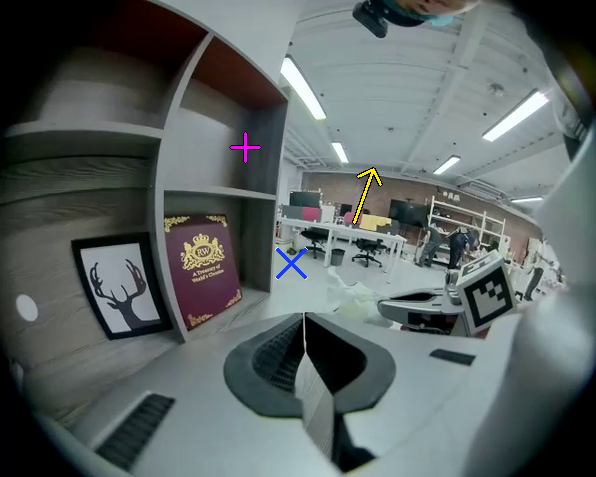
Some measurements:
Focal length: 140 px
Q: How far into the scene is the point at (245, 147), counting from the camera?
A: The camera is 35.0 centimetres from the point at (245, 147).
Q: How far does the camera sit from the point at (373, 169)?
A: The point at (373, 169) sits about 414.7 centimetres away.
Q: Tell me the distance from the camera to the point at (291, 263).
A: I'd estimate 256.7 centimetres.
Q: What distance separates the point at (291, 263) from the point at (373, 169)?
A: I get 418.0 centimetres.
